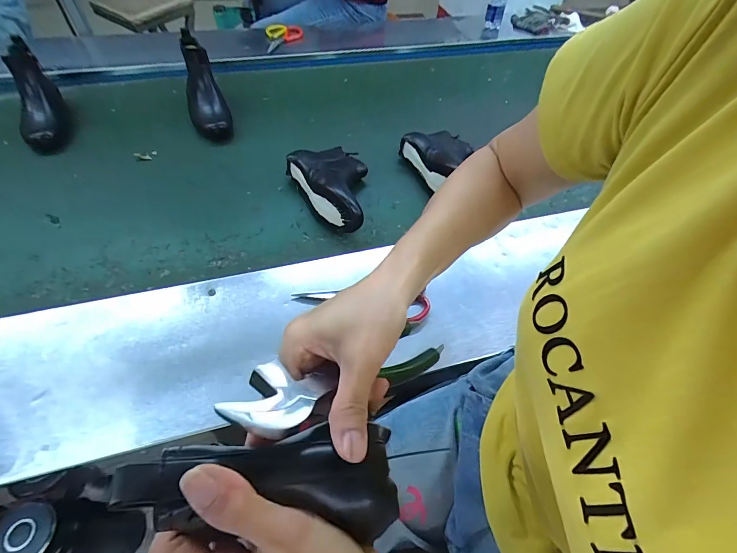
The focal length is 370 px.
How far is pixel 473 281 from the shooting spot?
1.938 ft

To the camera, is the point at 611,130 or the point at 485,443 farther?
the point at 485,443

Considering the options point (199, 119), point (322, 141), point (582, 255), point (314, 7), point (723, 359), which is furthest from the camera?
point (314, 7)

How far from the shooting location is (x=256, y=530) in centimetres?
17.7

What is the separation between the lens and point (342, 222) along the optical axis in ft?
2.123

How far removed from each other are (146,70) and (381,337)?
1.097 metres

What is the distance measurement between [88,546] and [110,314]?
0.305 m

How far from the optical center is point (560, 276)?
0.212 m

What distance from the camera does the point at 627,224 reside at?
0.186 m

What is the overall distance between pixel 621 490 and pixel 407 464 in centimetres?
30.6

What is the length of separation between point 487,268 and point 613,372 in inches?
17.53

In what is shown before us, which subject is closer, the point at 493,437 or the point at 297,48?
the point at 493,437

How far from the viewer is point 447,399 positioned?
0.482 meters

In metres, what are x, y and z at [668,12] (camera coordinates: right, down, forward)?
(0.146, -0.129, 0.179)

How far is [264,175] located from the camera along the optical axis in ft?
2.526

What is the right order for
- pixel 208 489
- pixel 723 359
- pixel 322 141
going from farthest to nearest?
pixel 322 141, pixel 208 489, pixel 723 359

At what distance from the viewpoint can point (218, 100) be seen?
0.834m

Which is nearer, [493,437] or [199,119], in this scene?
[493,437]

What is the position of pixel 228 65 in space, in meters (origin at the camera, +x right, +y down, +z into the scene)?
(-0.377, -0.568, 0.987)

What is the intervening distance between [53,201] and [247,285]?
17.24 inches

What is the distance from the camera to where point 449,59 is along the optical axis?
1.112 metres

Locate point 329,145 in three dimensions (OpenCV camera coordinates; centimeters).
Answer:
(-9.9, -33.3, 92.9)

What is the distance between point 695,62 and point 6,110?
49.49 inches
